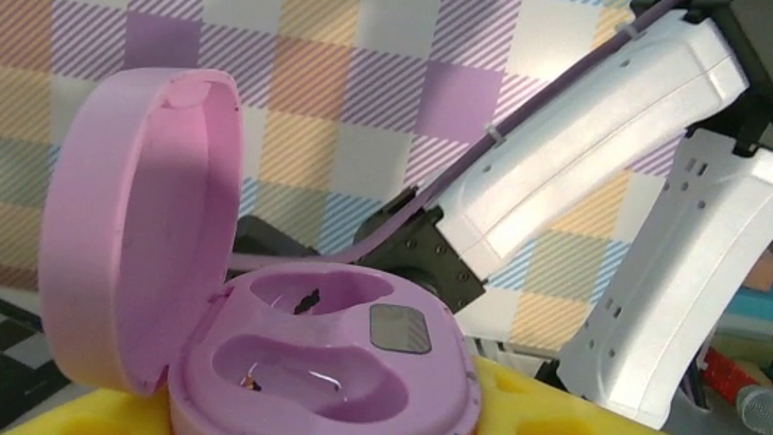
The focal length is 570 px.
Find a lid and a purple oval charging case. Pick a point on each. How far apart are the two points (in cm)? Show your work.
Lid: pixel (142, 210), depth ≈ 7.8 cm
Purple oval charging case: pixel (321, 382), depth ≈ 7.3 cm
Difference in the image plane ≈ 3.3 cm
Depth difference = 7.8 - 7.3 = 0.5 cm
Total distance = sqrt(difference in the image plane^2 + depth difference^2) = sqrt(3.3^2 + 0.5^2) = 3.3 cm
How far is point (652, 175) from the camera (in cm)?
67.3
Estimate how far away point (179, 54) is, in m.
0.665
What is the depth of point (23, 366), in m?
0.489
